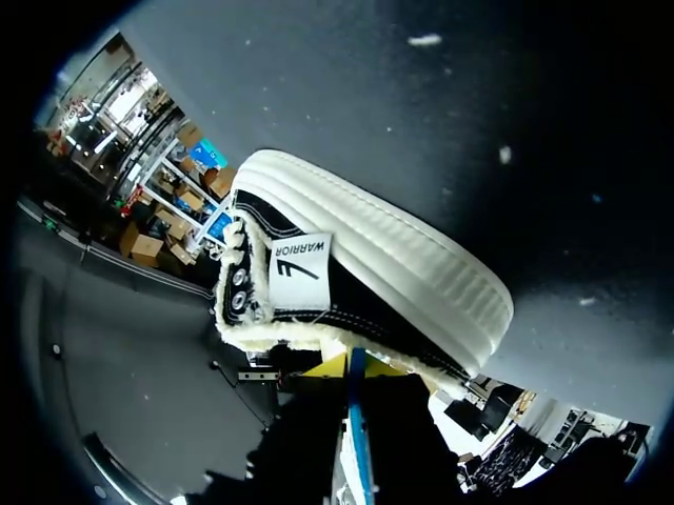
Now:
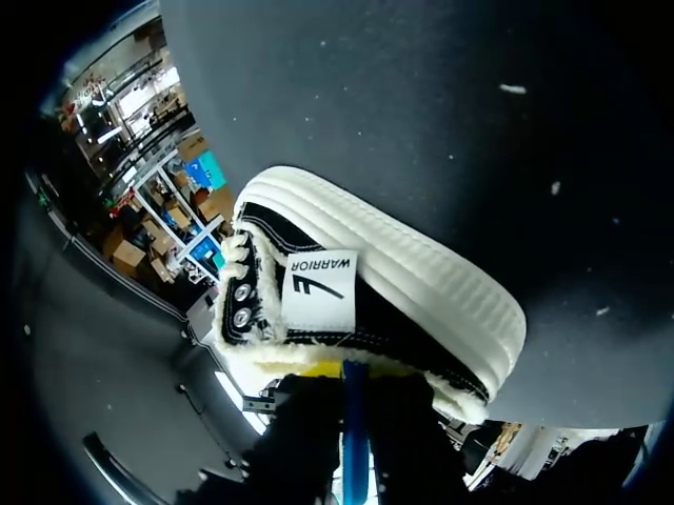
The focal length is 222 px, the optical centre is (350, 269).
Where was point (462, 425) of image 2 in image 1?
[487, 380]
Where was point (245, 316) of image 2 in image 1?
[242, 298]
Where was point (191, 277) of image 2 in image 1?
[212, 254]
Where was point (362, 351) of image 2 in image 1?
[335, 328]
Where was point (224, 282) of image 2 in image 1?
[225, 268]
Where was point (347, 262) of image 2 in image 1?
[321, 245]
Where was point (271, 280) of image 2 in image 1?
[261, 264]
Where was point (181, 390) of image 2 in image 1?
[215, 367]
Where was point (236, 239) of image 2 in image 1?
[233, 226]
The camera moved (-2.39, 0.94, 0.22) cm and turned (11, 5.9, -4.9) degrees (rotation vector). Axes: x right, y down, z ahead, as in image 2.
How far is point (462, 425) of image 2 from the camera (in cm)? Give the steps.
In image 1: (487, 380)
Lens distortion: too large to triangulate
Estimated depth ≈ 190.2 cm
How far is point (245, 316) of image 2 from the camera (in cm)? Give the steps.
In image 1: (242, 298)
Lens distortion: too large to triangulate
Estimated depth ≈ 10.7 cm
